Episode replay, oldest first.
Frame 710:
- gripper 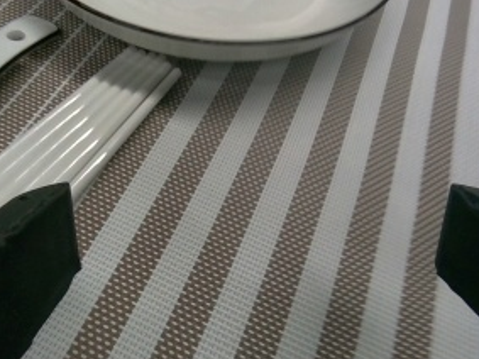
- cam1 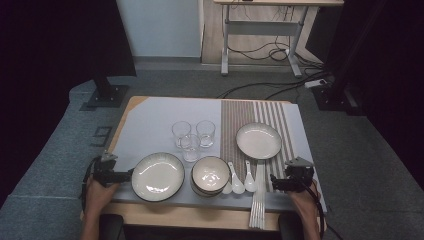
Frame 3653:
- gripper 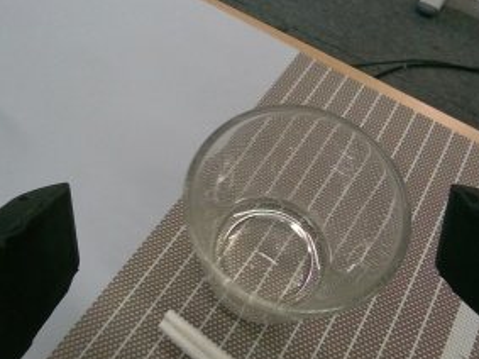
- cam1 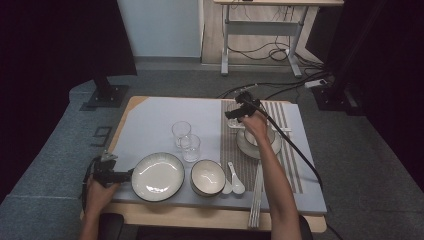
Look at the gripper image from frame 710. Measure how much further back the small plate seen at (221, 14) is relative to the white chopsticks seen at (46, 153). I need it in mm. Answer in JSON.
{"result_mm": 53}
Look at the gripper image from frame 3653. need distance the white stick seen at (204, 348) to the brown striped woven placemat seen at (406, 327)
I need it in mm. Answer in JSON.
{"result_mm": 106}
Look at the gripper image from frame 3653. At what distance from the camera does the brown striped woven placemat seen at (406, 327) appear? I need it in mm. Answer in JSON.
{"result_mm": 185}
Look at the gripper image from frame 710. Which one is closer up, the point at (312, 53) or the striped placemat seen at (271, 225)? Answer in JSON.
{"result": "striped placemat seen at (271, 225)"}
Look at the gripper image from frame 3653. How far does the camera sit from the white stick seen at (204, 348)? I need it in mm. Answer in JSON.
{"result_mm": 140}
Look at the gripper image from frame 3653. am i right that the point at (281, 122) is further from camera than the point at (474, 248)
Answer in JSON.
{"result": true}
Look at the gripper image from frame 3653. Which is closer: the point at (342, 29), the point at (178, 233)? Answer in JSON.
{"result": "point at (178, 233)"}
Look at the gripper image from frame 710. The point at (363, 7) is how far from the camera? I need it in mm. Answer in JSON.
{"result_mm": 160}
